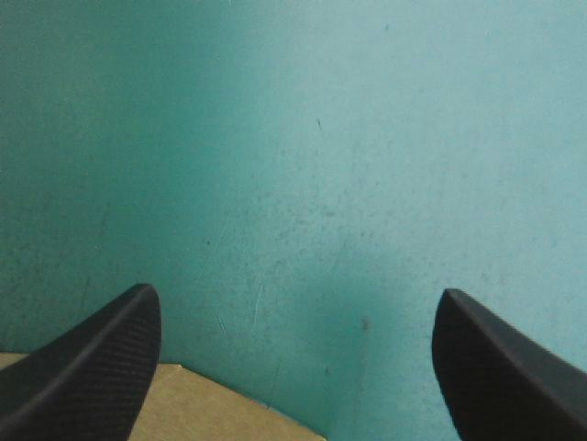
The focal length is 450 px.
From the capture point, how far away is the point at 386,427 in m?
0.28

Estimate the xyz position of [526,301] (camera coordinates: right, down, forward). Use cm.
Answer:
(14.6, 6.4, 28.5)

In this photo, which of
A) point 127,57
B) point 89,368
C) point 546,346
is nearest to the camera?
point 89,368

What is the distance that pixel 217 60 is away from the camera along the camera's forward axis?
346 mm

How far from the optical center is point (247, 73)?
0.34 metres

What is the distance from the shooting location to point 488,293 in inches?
11.36

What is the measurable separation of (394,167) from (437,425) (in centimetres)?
16.4

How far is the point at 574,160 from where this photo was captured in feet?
0.98

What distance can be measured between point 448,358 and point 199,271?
8.88 inches

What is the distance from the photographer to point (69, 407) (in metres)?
0.08

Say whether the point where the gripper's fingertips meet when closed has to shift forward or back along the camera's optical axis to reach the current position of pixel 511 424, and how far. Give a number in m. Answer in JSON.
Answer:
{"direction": "back", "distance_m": 0.039}

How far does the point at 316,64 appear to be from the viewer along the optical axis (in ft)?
1.10

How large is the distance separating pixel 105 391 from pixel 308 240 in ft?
0.73

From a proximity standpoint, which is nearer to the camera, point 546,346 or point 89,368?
point 89,368

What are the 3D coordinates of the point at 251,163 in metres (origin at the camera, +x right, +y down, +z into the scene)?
(-0.029, -0.025, 0.325)

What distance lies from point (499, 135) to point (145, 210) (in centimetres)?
25.2

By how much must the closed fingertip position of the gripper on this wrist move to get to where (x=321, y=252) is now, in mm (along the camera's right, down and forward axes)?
(18, 4, 184)

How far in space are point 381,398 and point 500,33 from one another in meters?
0.26

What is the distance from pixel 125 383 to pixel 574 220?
0.29m

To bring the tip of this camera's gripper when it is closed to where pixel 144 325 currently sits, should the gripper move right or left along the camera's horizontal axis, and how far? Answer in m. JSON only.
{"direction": "left", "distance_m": 0.037}

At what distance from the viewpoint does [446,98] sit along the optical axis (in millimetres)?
319

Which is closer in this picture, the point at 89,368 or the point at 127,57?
the point at 89,368

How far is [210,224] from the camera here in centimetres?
31.9

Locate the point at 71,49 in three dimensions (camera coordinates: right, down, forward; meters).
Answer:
(-0.176, -0.119, 0.363)

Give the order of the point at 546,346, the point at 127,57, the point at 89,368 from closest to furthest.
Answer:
1. the point at 89,368
2. the point at 546,346
3. the point at 127,57

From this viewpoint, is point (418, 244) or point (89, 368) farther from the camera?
point (418, 244)

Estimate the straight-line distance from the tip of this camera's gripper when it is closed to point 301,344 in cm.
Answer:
18.4
